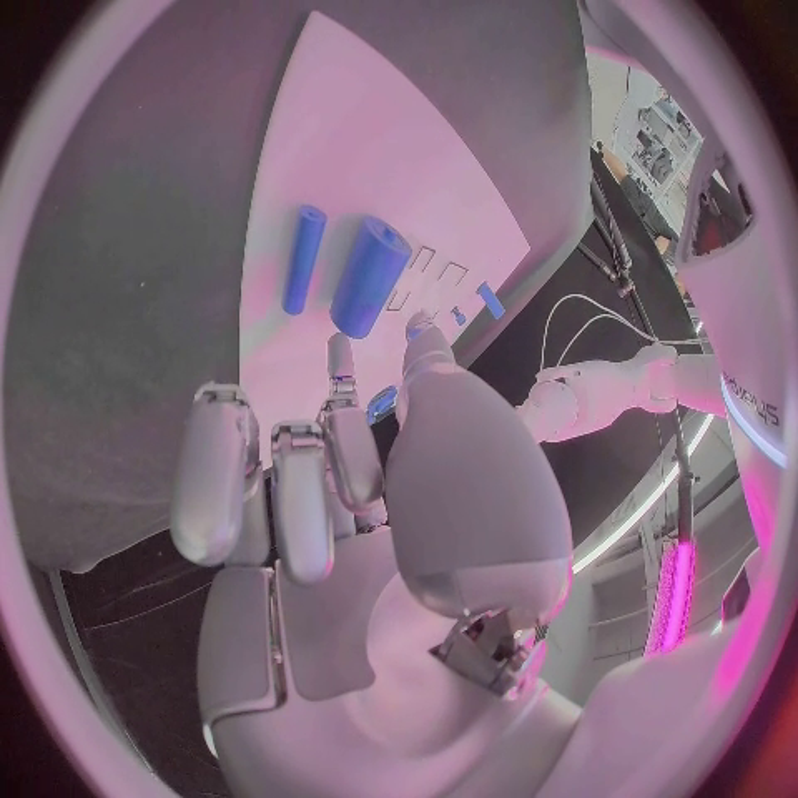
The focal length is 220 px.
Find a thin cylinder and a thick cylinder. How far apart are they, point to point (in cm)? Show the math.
Thin cylinder: at (305, 256), depth ≈ 9.8 cm
Thick cylinder: at (371, 276), depth ≈ 12.0 cm
Gap across the image ≈ 3.1 cm
Depth gap = 12.0 - 9.8 = 2.2 cm
Straight-line distance = sqrt(gap across the image^2 + depth gap^2) = sqrt(3.1^2 + 2.2^2) = 3.8 cm
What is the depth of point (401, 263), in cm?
12.0
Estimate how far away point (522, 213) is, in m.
0.21
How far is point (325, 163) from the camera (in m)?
0.08
